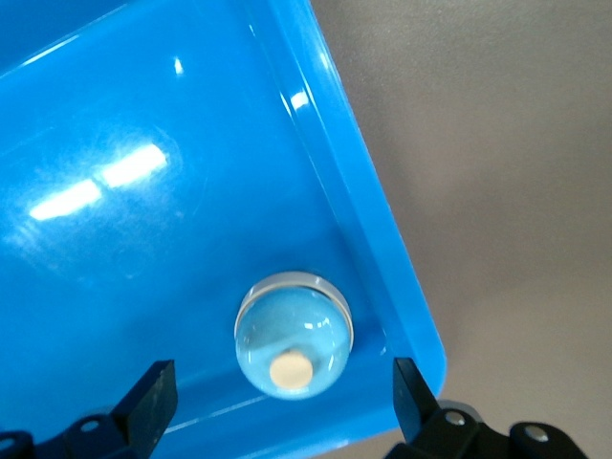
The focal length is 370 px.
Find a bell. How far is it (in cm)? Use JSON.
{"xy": [295, 334], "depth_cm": 17.5}
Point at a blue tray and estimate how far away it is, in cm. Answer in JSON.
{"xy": [353, 190], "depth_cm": 15.9}
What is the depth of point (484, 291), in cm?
20.6
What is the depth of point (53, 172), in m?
0.188
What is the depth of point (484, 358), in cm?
21.8
